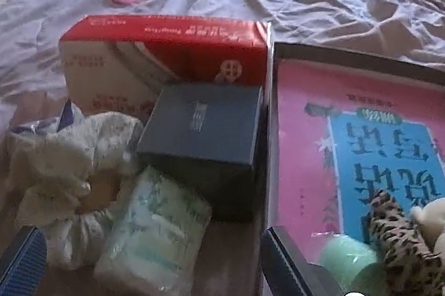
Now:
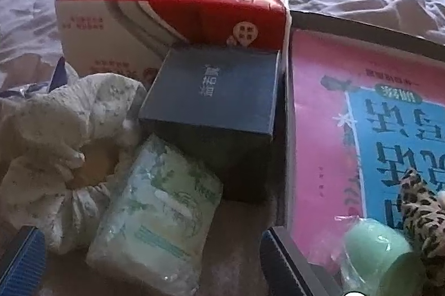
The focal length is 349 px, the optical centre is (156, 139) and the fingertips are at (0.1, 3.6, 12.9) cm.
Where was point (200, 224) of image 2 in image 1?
[191, 242]
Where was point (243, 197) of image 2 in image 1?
[231, 217]
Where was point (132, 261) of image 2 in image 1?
[132, 275]
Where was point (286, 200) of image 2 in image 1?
[267, 221]
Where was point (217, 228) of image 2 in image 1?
[207, 245]
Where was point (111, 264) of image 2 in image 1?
[115, 277]
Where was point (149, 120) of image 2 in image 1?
[146, 153]
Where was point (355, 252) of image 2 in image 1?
[327, 264]
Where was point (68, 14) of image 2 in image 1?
[71, 53]
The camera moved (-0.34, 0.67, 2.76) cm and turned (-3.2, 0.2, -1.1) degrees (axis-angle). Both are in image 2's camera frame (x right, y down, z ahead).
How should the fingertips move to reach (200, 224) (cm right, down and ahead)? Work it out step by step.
Same point in image 1: (191, 242)
Lens distortion: too large to triangulate
Depth ≈ 17.3 cm
Right of the camera ≈ 2.2 cm
Down from the camera ≈ 4.4 cm
Offset = (right, down, depth) − fingertips = (2.2, 4.4, 17.3) − (0.1, 3.6, 12.9) = (2.1, 0.8, 4.4) cm
Would closing now pinch that exact spot? no
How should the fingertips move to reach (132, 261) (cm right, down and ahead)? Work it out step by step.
Same point in image 1: (132, 275)
Lens distortion: small
With the camera's turn undone = (132, 275) rotated by (3.2, -0.2, 1.1) degrees = (129, 253)
Shift in y = 253 − 261 = -8 px, too small to triangulate
Depth ≈ 14.7 cm
Right of the camera ≈ -1.1 cm
Down from the camera ≈ 5.4 cm
Offset = (right, down, depth) − fingertips = (-1.1, 5.4, 14.7) − (0.1, 3.6, 12.9) = (-1.2, 1.8, 1.8) cm
Would closing now pinch that exact spot? no
